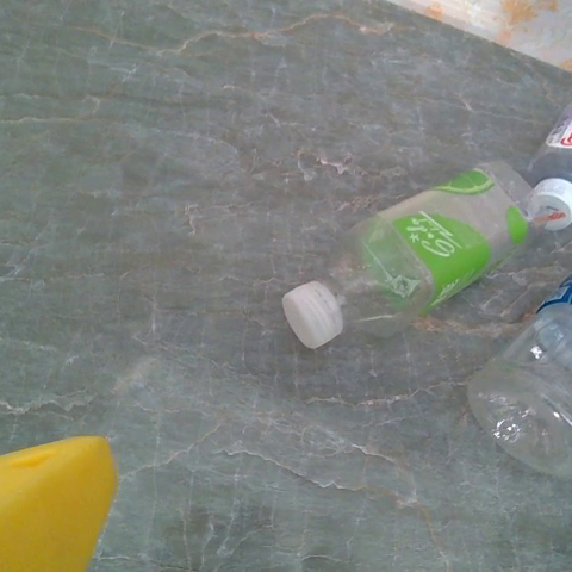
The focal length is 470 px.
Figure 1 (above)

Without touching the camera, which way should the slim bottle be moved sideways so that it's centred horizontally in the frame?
Left.
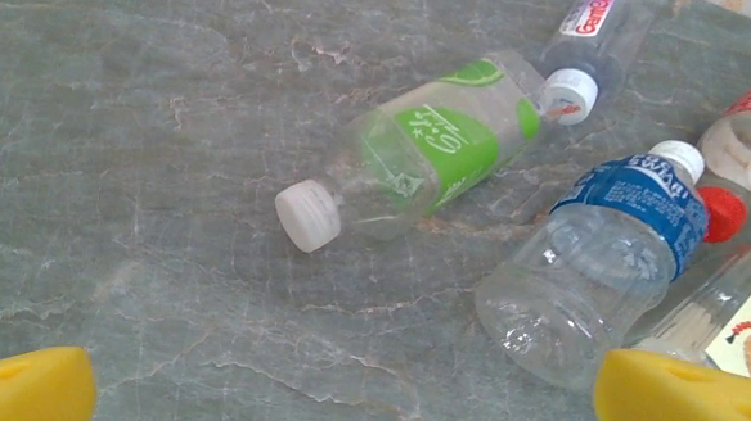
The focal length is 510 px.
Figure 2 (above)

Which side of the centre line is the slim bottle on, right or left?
Right.
